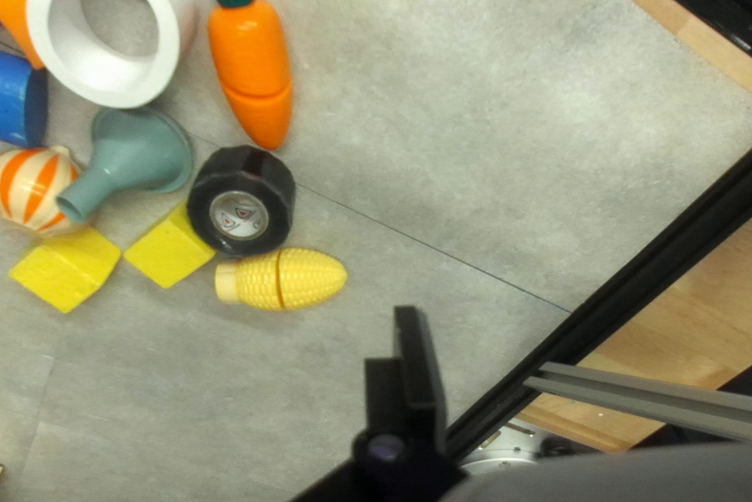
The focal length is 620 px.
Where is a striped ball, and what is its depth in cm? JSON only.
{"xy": [29, 185], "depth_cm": 31.4}
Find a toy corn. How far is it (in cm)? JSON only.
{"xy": [277, 278], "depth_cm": 36.7}
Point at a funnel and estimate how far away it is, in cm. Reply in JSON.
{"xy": [128, 161], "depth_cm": 32.3}
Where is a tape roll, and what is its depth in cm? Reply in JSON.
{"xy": [241, 204], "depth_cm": 33.2}
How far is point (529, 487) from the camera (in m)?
0.078
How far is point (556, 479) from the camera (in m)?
0.079
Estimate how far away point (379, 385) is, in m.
0.129
